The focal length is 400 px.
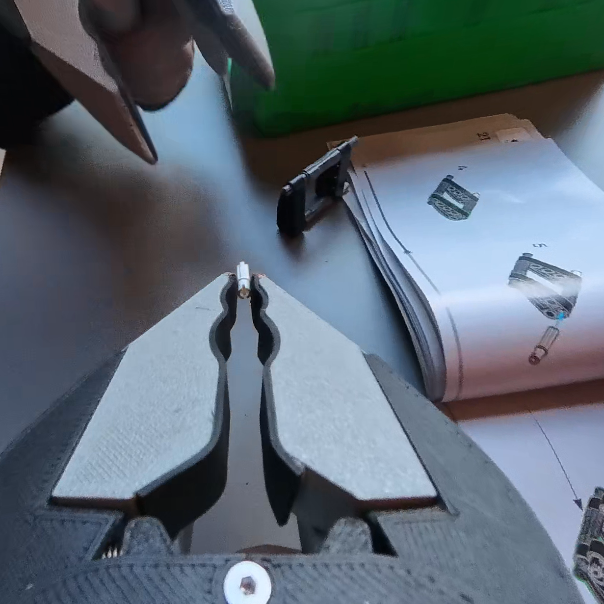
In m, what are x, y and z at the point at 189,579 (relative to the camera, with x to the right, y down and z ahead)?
(-0.015, 0.035, 0.048)

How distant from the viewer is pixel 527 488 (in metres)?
0.158

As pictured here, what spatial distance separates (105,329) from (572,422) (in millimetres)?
214

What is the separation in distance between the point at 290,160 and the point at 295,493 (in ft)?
0.806

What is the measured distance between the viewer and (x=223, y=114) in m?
0.312

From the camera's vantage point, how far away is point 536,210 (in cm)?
23.4

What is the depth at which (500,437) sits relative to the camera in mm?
168

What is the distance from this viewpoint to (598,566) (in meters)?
0.146

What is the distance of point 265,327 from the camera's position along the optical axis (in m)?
0.106

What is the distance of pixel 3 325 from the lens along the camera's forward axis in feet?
0.647

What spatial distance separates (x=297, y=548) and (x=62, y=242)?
218 mm

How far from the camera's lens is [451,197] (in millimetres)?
244

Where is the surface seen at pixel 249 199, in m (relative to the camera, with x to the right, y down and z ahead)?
(-0.037, -0.066, 0.256)

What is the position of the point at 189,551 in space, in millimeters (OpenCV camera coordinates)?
(-44, 95, 142)

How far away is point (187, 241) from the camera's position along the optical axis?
234 mm
